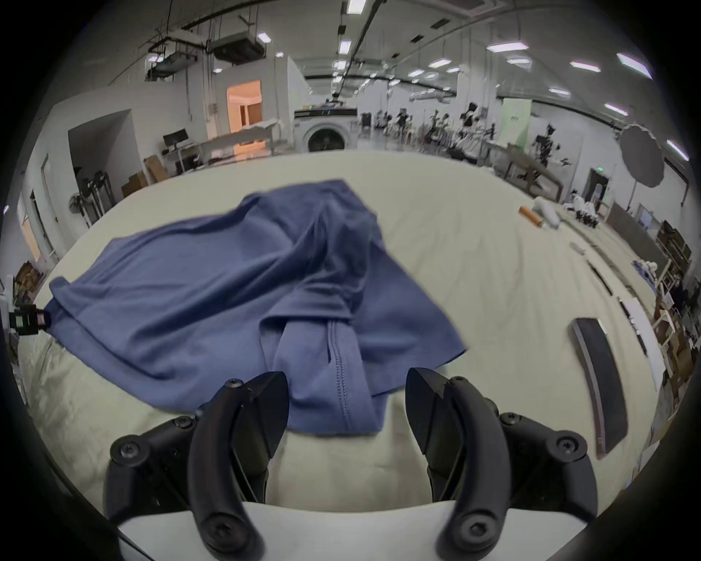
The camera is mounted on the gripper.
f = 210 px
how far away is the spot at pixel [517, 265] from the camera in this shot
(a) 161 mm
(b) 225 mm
(b)
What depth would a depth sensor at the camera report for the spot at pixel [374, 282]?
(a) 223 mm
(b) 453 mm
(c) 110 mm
(a)
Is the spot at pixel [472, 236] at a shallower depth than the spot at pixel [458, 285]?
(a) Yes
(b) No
(b)
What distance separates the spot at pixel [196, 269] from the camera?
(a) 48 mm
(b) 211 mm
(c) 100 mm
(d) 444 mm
(b)
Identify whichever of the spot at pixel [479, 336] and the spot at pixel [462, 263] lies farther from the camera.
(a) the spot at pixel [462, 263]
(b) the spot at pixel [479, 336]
(a)
